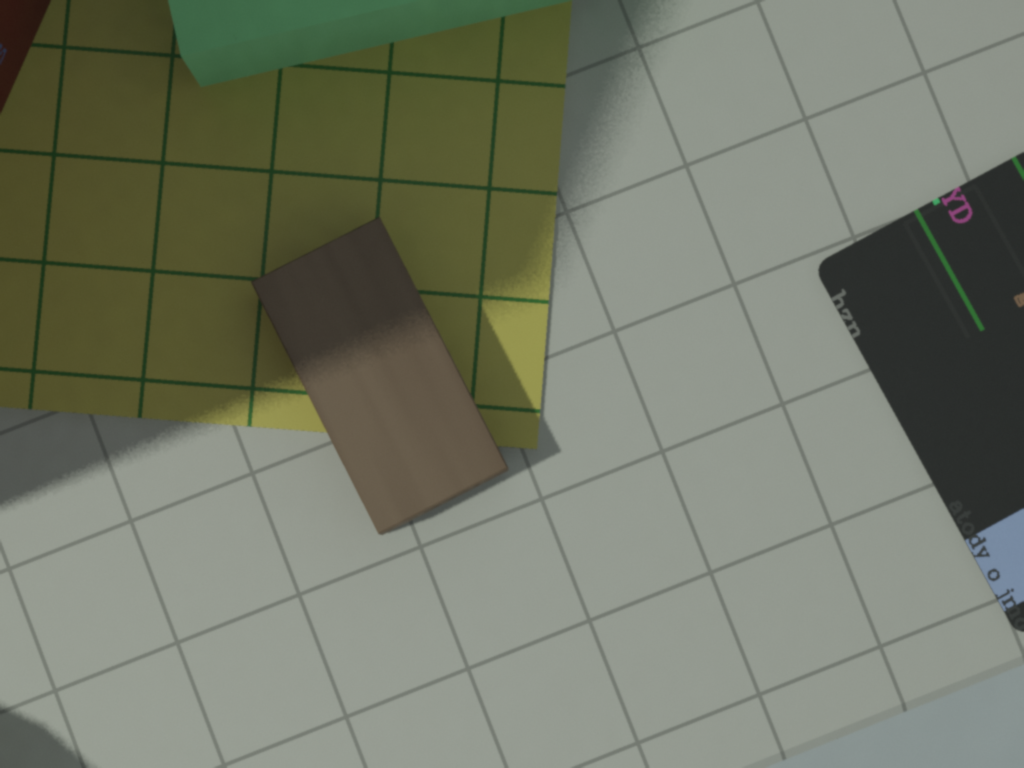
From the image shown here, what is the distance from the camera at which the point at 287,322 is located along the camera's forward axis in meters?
0.467

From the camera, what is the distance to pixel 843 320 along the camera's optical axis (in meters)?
0.482

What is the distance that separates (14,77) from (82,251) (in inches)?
1.50

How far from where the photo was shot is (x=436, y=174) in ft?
1.588

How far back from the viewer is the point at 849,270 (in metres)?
0.483

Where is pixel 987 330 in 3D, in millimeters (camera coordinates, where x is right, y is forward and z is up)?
(97, 482, 11)

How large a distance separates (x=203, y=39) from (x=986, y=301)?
0.166m

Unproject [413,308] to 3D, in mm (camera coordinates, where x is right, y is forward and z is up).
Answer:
(-19, 467, 15)

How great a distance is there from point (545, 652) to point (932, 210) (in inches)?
4.72

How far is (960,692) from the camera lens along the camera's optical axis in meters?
1.345

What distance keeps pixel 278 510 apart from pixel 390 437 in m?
0.031

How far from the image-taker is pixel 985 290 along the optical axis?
0.483 m

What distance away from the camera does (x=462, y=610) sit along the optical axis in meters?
0.478

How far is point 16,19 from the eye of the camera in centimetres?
46.8

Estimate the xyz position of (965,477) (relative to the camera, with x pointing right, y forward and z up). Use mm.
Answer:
(92, 480, -19)

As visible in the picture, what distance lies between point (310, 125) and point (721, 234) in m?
0.087

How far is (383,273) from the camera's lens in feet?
1.535

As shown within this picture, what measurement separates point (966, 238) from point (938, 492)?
2.06 inches
